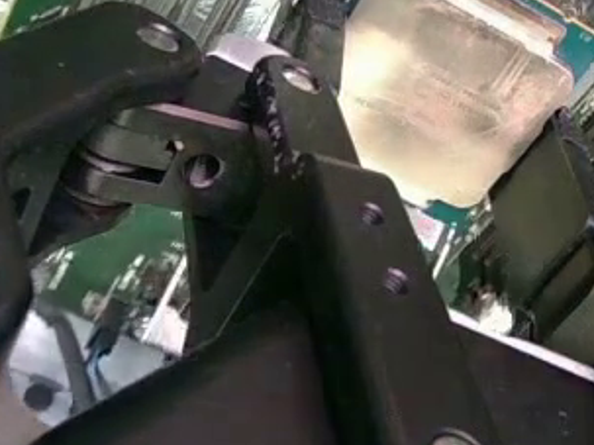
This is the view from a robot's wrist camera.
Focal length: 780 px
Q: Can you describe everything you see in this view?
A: Black mechanical parts with round holes fill much of the view, probably belonging to the gripper. Behind them are green circuit boards, and a shiny, pale square piece sits near the top right. Some lighter grey parts and a thin blue wire are visible at the lower left.
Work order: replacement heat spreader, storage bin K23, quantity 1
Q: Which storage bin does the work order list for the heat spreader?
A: The work order lists storage bin K23.
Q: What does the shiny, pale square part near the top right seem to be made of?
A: It seems to be made of metal.
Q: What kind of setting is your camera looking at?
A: The inside of some electronic equipment
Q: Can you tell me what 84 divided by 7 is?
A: 84 divided by 7 is 12.
Q: how far is it the surface at (247, 114) to the cpu located at (445, 73)
Measure in mm. Tell me briefly.
A: Straight line: 44 millimetres.
